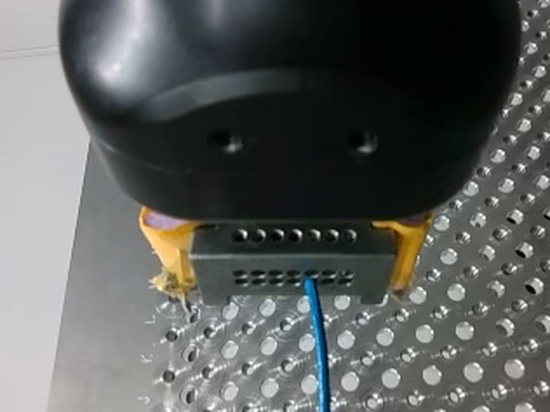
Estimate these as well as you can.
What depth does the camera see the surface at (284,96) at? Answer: 7cm
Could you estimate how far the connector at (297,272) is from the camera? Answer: 13cm
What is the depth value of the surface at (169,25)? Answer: 7cm
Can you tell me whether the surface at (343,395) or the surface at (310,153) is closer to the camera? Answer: The surface at (310,153)
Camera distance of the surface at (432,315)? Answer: 27cm
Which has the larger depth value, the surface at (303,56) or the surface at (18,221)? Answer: The surface at (18,221)
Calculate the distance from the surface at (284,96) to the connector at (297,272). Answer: 6cm
